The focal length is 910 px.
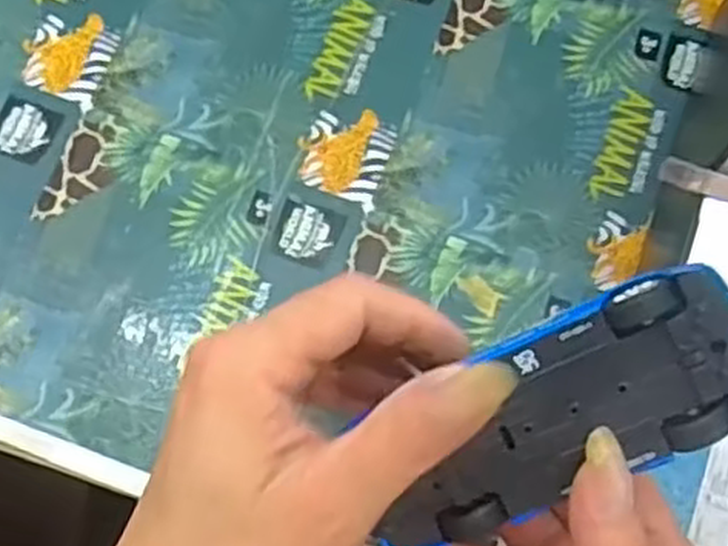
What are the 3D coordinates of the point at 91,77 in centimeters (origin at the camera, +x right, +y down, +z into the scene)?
(-12.8, -9.2, 43.8)

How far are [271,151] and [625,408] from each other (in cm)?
22.2

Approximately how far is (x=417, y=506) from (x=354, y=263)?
0.490 ft

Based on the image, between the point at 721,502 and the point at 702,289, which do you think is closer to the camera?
the point at 702,289

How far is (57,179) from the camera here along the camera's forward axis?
0.422 m

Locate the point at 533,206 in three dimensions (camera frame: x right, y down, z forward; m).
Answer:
(0.078, -0.030, 0.418)

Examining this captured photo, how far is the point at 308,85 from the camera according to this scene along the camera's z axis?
1.434ft

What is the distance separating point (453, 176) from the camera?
16.64 inches

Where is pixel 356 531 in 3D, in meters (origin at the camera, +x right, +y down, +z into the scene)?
(-0.002, 0.072, 0.249)

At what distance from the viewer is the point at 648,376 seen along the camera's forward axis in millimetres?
264

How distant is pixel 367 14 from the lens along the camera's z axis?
1.477ft

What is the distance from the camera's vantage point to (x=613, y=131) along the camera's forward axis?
1.417 feet

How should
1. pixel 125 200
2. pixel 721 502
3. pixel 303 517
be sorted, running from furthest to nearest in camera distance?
1. pixel 125 200
2. pixel 721 502
3. pixel 303 517

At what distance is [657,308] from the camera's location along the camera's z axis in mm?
262

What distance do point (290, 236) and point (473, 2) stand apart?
0.492 ft

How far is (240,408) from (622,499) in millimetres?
113

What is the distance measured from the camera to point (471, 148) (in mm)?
428

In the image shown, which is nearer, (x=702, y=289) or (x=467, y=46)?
(x=702, y=289)

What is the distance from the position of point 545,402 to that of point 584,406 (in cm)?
1.1

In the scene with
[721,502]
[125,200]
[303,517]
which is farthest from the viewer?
[125,200]

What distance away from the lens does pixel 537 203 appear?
419 millimetres

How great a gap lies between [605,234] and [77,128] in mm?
248

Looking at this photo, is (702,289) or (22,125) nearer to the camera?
(702,289)
